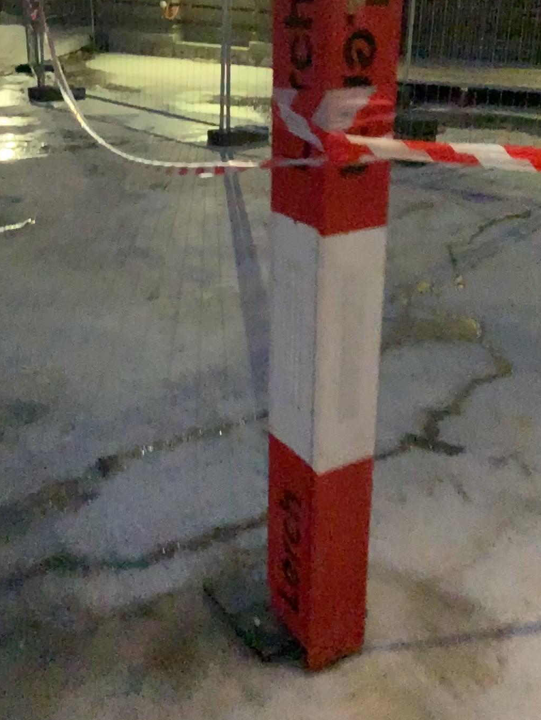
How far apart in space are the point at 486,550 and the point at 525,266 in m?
2.86

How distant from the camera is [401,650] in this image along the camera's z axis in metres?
2.03

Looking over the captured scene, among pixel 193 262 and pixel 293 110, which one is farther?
pixel 193 262

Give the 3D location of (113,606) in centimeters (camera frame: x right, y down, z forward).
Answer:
(-38, 60, 214)

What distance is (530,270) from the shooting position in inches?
190

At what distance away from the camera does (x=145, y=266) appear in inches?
186

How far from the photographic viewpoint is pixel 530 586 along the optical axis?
2.26 metres

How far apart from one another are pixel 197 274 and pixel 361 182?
3183 millimetres

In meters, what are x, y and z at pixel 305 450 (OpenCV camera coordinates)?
(0.07, 0.18, 1.69)

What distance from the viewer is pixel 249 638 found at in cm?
205

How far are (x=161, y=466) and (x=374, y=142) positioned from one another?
5.16ft

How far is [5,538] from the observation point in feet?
7.80

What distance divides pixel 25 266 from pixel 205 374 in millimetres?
1654

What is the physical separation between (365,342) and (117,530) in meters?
1.12

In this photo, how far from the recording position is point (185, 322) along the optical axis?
155 inches

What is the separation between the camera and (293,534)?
1832mm

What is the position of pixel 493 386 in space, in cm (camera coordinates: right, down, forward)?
(89, 11, 338)

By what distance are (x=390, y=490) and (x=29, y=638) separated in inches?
45.1

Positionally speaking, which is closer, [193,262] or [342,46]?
[342,46]

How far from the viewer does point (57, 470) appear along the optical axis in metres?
2.71
